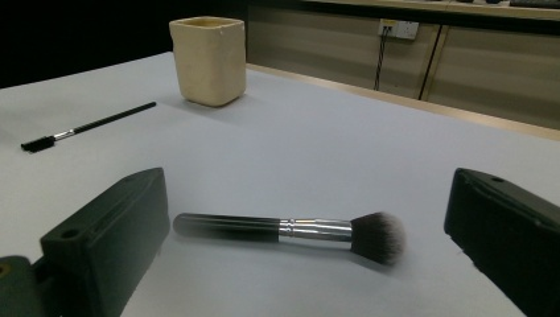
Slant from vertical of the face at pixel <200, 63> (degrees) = 1
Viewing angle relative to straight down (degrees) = 57
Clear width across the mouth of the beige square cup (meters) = 0.082
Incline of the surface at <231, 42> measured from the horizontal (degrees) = 89
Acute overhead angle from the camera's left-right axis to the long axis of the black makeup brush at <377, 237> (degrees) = 9
